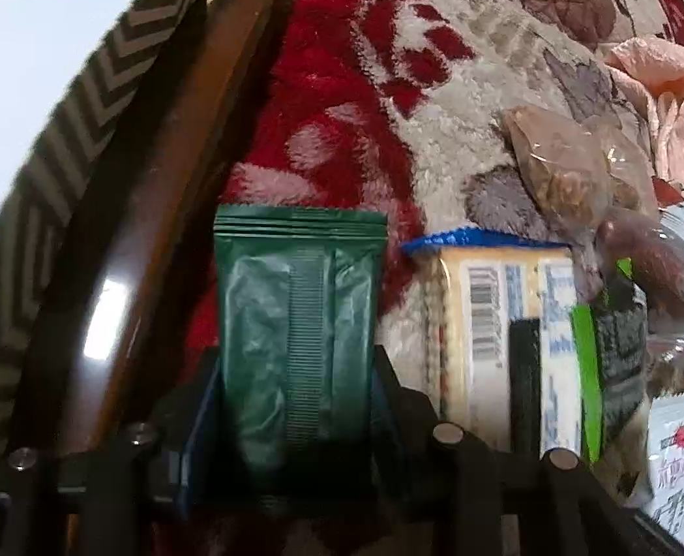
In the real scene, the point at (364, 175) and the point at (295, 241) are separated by 5.4 centimeters, point to point.
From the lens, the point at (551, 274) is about 12.4 centimeters away.
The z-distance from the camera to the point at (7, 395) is 7.5 centimeters.
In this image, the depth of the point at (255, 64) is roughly 15.7 centimeters.
